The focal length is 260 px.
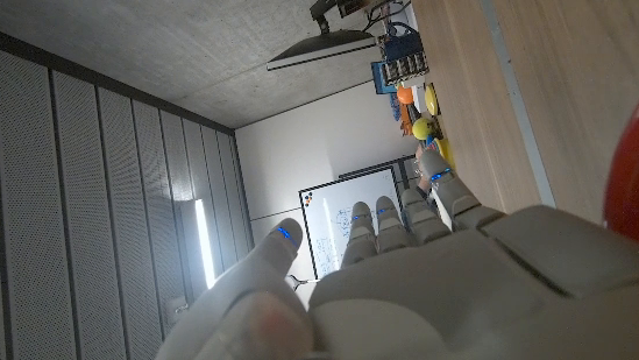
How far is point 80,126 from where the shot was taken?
1340mm

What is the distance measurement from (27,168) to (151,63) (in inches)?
29.19

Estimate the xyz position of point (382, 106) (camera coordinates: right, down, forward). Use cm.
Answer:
(56.0, -59.7, 227.8)

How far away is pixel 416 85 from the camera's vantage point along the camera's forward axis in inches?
32.24

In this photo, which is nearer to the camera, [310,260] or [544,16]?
[544,16]

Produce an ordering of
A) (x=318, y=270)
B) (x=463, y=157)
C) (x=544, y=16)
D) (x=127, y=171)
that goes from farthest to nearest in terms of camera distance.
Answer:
1. (x=318, y=270)
2. (x=127, y=171)
3. (x=463, y=157)
4. (x=544, y=16)

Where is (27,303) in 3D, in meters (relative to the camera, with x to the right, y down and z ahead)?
(-1.121, 0.436, 1.017)

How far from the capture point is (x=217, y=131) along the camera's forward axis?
2.385 m

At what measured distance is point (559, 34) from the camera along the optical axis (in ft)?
0.531

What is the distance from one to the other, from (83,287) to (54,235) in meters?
0.241

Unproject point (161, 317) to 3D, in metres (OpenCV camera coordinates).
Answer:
(-0.904, 0.723, 1.493)

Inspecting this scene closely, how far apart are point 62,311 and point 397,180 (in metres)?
1.974

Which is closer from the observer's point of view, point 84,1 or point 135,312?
point 84,1

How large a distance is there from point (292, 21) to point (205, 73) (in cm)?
67.3

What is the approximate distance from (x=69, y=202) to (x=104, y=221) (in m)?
0.167

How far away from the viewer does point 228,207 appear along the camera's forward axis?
2.284m

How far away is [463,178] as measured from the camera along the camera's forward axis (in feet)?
1.447

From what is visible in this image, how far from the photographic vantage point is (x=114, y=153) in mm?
1470

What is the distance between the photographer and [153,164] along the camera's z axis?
168.5 cm

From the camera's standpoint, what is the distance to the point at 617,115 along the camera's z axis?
0.442ft

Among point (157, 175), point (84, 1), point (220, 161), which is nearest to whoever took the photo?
point (84, 1)

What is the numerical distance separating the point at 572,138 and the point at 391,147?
6.949ft

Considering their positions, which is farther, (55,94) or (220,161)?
(220,161)
